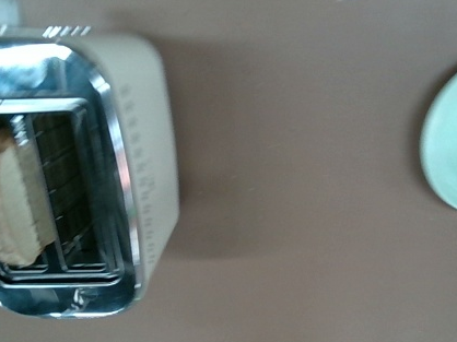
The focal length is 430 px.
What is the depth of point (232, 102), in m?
0.492
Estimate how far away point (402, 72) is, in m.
0.476
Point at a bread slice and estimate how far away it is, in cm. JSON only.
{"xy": [8, 190], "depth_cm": 31.4}
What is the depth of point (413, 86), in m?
0.482
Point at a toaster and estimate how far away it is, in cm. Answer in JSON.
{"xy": [75, 97], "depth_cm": 31.0}
